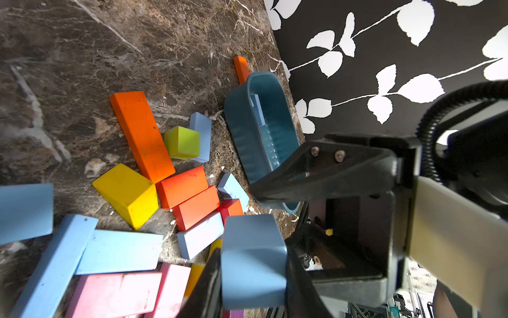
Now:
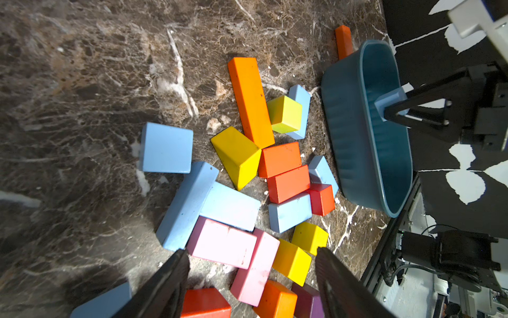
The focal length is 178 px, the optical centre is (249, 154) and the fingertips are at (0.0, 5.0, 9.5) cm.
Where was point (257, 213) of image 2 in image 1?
[161, 247]
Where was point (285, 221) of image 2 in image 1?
[195, 245]
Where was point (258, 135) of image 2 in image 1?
[153, 168]
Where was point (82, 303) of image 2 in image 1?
out of view
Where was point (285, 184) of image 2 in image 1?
[191, 209]
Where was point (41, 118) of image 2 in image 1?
out of view
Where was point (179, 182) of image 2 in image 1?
[45, 242]
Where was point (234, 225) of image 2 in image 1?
[130, 269]
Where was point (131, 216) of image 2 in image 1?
out of view
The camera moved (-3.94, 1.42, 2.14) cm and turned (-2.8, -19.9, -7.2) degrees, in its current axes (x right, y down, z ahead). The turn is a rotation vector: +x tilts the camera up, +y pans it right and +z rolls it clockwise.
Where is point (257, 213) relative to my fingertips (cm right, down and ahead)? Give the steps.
Same point in image 1: (161, 247)
Lens distortion: small
Corrected for the turn = (161, 247) rotated by (2.8, 19.9, 7.2) degrees = (221, 221)
Parallax in x = 221 − 257 = -36 px
Pixels from centre = 221 − 249 = -28 px
Depth = (focal length × move right − pixels from centre × move ahead) ÷ parallax = (178 × (-3.94) − (-28) × 2.14) ÷ (-36) = (-701.32 − (-59.92)) ÷ (-36) = -641.4 ÷ (-36) = 17.8 cm
Right of the camera ≈ 0.8 cm
Down from the camera ≈ 5.5 cm
Offset = (right, down, depth) − fingertips = (0.8, 5.5, 17.8) − (0.0, 5.0, 9.5) = (0.8, 0.5, 8.3) cm
If I closed now, would that point be between the fingertips? no
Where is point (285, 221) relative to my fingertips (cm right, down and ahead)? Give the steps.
Same point in image 1: (195, 245)
Lens distortion: small
Corrected for the turn = (195, 245) rotated by (2.8, 19.9, 7.2) degrees = (249, 227)
Parallax in x = 249 − 285 = -36 px
Pixels from centre = 249 − 249 = 0 px
Depth = (focal length × move right − pixels from centre × move ahead) ÷ parallax = (178 × (-3.94) − 0 × 2.14) ÷ (-36) = (-701.32 − 0) ÷ (-36) = -701.32 ÷ (-36) = 19.5 cm
Right of the camera ≈ 3.9 cm
Down from the camera ≈ 6.8 cm
Offset = (right, down, depth) − fingertips = (3.9, 6.8, 19.5) − (0.0, 5.0, 9.5) = (3.9, 1.8, 10.0) cm
If I closed now, would that point be between the fingertips? no
